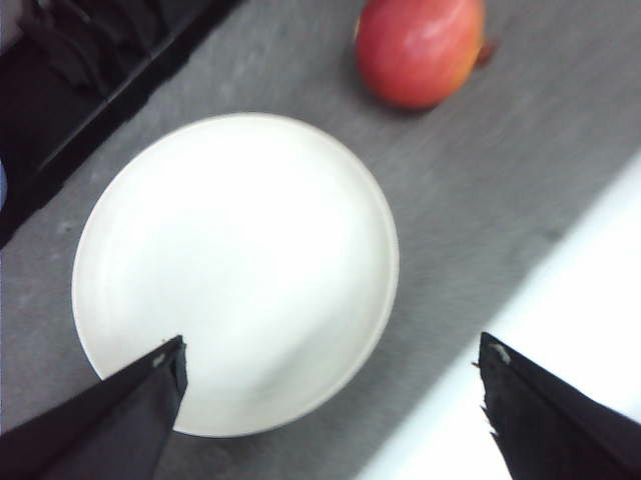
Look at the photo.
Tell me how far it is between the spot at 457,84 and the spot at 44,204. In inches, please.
12.0 inches
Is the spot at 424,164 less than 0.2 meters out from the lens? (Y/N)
N
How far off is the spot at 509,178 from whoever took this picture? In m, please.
0.312 meters
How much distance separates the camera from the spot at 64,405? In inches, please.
3.4 inches
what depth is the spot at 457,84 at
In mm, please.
293 millimeters
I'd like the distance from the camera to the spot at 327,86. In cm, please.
34.3 centimeters
